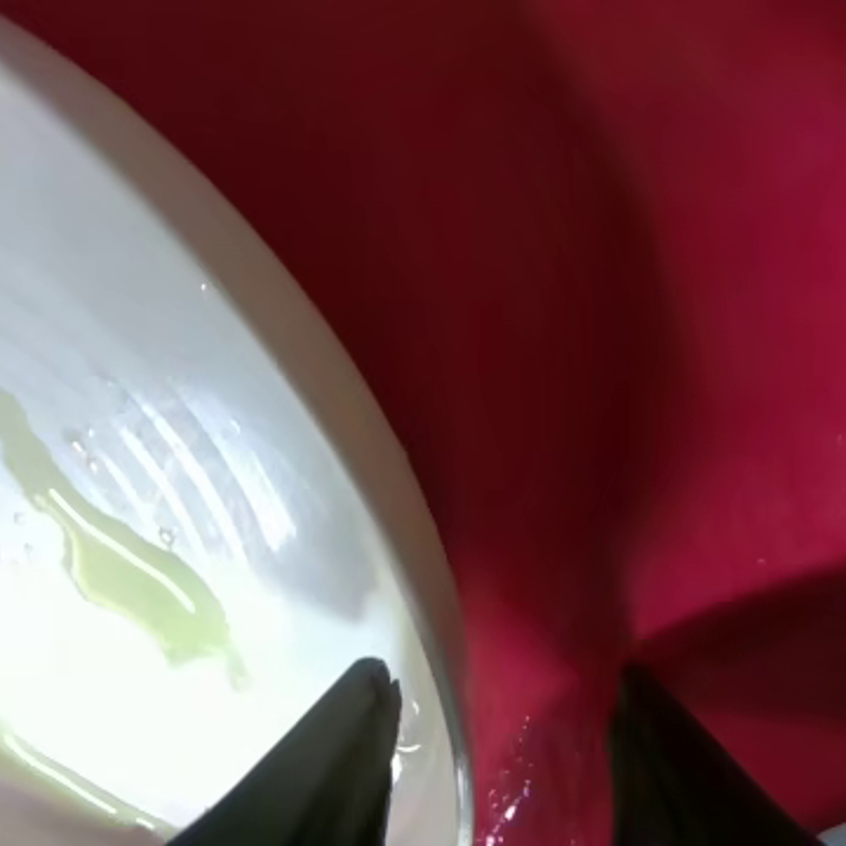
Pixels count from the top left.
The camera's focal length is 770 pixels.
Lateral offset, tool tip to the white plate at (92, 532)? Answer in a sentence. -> The left-right offset of the white plate at (92, 532) with respect to the end effector is 5.9 cm to the left.
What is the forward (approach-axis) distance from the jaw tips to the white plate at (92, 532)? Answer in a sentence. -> Along where the gripper points, the separation between its tips and the white plate at (92, 532) is 2.2 cm.
